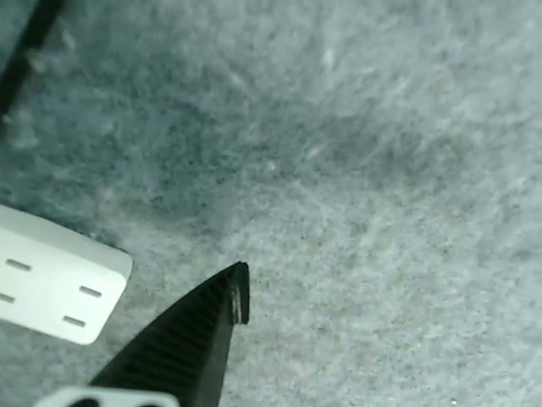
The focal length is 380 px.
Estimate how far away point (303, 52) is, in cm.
11.4
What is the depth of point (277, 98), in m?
0.119
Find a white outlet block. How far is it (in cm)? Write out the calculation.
Position in the image: (63, 280)
Edge pixels: (35, 329), (68, 229)
Apparent size = √((68 - 35)² + (329 - 229)²) = 105 px
True size ≈ 3.3 cm
Depth = focal length · true size / apparent size = 380 · 3.3 / 105 = 11.9 cm
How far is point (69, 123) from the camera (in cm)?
12.0
